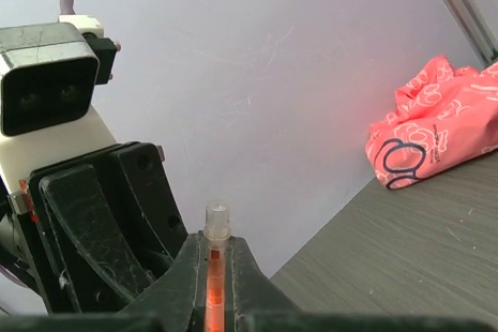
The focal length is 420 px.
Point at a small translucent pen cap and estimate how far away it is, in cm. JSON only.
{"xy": [219, 231], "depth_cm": 13.8}
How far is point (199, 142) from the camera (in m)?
0.762
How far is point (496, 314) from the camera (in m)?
0.419
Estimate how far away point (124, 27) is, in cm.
69.5
